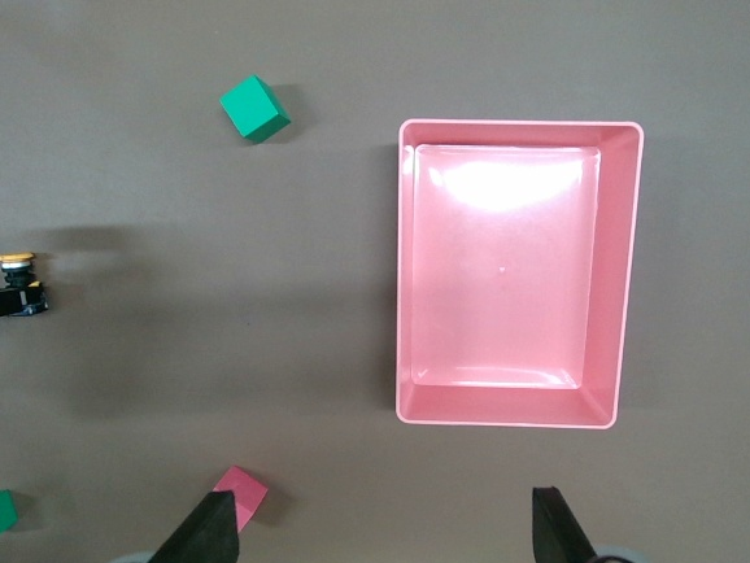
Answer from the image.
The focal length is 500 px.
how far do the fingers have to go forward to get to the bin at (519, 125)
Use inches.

14.1 inches.

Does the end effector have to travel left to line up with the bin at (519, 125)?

Nope.

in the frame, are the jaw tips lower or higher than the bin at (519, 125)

Lower.

